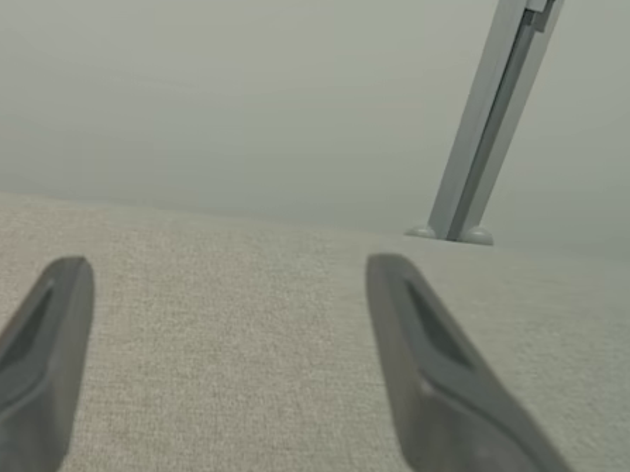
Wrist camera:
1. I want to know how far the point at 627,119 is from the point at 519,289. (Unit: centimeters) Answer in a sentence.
Measured point to point, the point at 627,119 and the point at 519,289 are 43.4 centimeters apart.
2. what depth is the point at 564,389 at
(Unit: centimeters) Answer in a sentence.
The point at 564,389 has a depth from the camera of 34.1 centimeters.
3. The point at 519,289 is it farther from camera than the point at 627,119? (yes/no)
No.
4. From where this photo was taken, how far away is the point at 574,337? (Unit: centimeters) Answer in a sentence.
The camera's distance to the point at 574,337 comes out to 38.6 centimeters.
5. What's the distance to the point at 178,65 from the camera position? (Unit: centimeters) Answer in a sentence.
From the viewpoint of this photo, the point at 178,65 is 64.8 centimeters away.
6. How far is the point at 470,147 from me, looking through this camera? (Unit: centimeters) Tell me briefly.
The point at 470,147 is at a depth of 75.4 centimeters.
